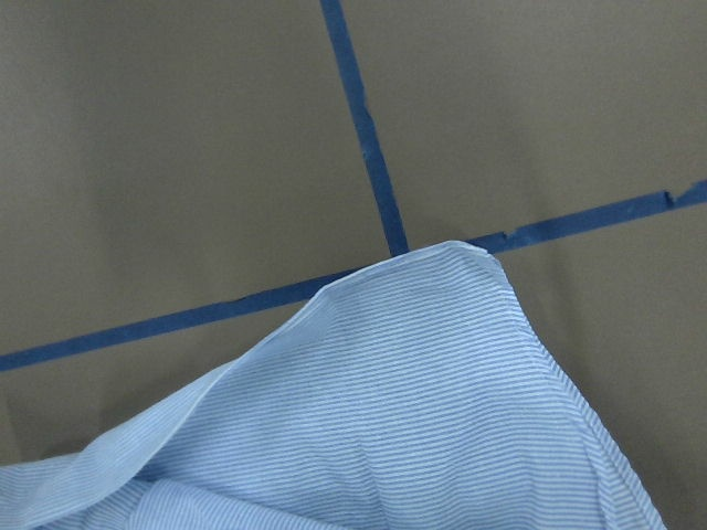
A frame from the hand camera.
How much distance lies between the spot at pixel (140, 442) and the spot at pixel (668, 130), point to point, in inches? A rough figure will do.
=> ~12 inches
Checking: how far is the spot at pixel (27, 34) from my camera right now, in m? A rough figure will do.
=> The depth is 0.30 metres.
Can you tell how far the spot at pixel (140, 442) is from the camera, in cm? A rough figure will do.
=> Depth: 27 centimetres.
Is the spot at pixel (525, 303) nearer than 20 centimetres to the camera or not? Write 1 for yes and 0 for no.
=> 0
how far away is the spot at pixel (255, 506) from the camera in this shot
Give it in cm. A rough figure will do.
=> It's 26 centimetres away.
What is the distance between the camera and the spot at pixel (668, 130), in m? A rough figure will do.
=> Maybe 0.23 metres.
